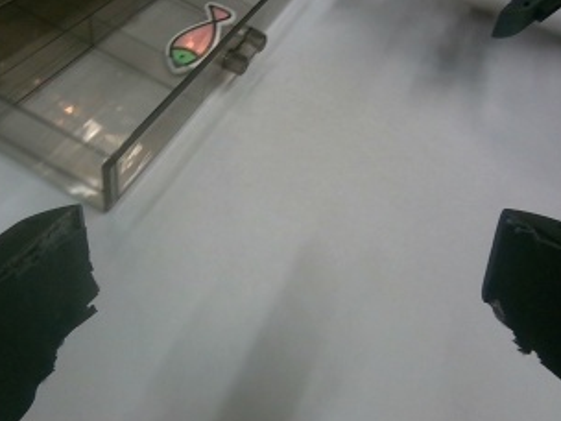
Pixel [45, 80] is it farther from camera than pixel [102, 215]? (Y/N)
Y
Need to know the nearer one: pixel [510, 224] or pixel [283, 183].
Pixel [510, 224]
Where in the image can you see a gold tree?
I can't tell, because I don't see any gold tree.
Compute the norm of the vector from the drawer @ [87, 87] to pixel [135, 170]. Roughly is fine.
Roughly 61 mm
